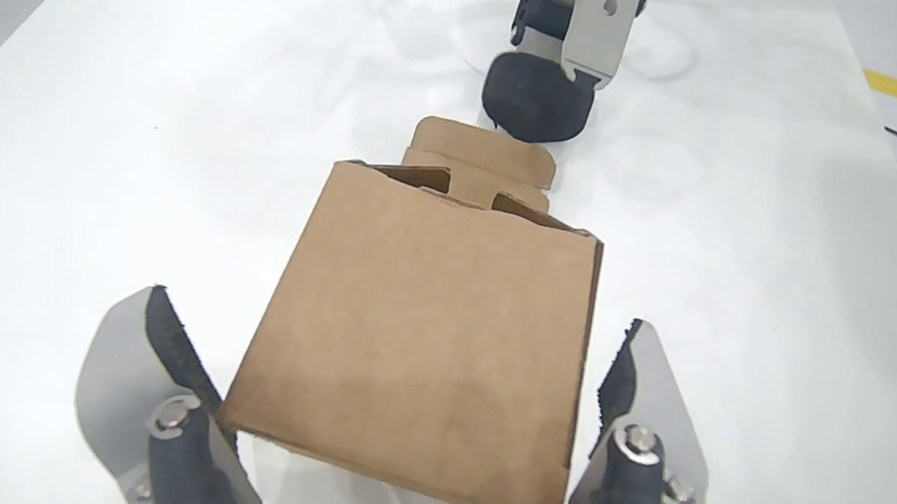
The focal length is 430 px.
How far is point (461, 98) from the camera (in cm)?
25.5
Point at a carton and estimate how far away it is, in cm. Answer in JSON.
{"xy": [419, 338], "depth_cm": 10.9}
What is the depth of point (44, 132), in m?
0.222
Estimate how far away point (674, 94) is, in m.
0.274
